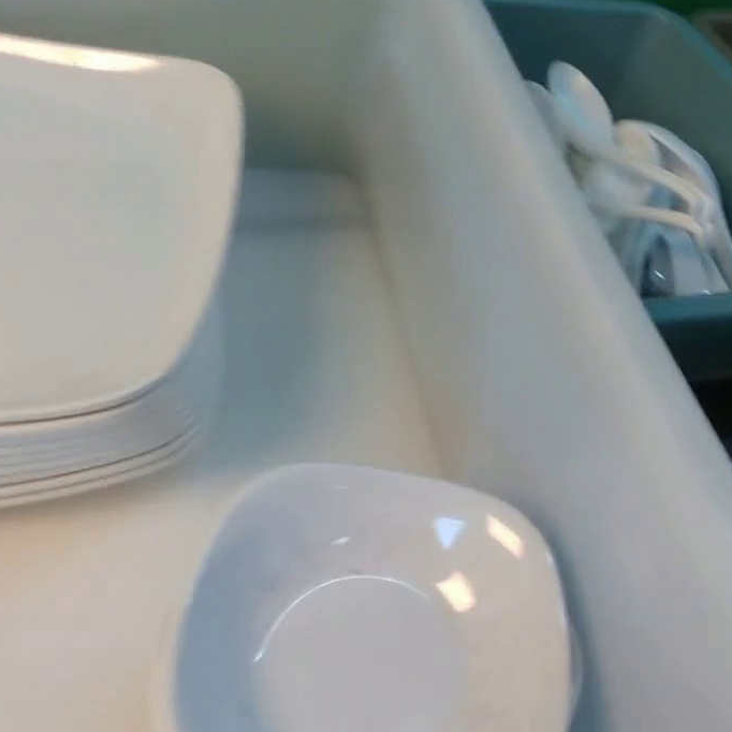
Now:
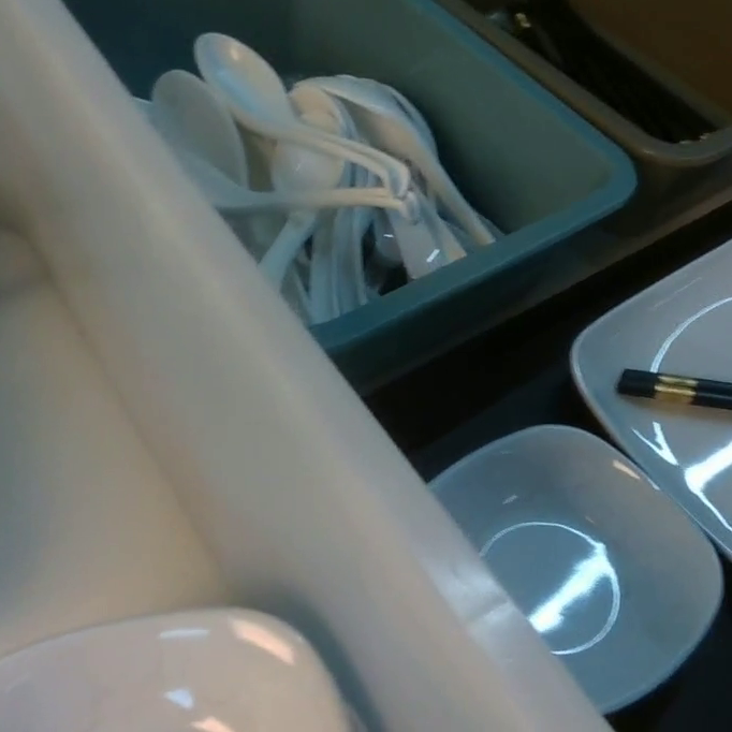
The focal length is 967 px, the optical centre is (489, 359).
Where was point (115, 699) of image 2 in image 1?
[378, 536]
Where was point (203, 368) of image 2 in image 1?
[517, 296]
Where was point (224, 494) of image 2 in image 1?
[491, 416]
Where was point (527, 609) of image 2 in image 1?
hidden
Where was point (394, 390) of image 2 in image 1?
hidden
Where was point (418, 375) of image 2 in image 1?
hidden
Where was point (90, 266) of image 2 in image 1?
[421, 209]
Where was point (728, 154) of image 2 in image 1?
out of view
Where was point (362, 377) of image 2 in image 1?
hidden
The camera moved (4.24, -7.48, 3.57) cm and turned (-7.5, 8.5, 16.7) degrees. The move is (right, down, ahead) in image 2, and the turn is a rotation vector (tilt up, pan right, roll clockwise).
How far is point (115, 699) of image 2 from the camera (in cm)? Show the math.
Match in image 1: (378, 536)
Lens distortion: small
Corrected for the turn = (378, 536) rotated by (7.5, -8.5, -16.7) degrees = (273, 457)
Shift in y = 457 - 699 = -242 px
Pixels from centre = 457 - 359 = 98 px
Depth = (focal length · move down - pixels from centre · move ahead) / shift = (967 · (-7.48) - 98 · 3.57) / (-242) = (-7233.16 - 349.86) / (-242) = -7583.02 / (-242) = 31.3 cm
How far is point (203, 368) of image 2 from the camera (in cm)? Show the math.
Match in image 1: (517, 296)
Lens distortion: small
Corrected for the turn = (517, 296) rotated by (7.5, -8.5, -16.7) degrees = (335, 183)
Shift in y = 183 - 368 = -185 px
Pixels from centre = 183 - 359 = -176 px
Depth = (focal length · move down - pixels from centre · move ahead) / shift = (967 · (-7.48) - (-176) · 3.57) / (-185) = (-7233.16 - (-628.32)) / (-185) = -6604.84 / (-185) = 35.7 cm
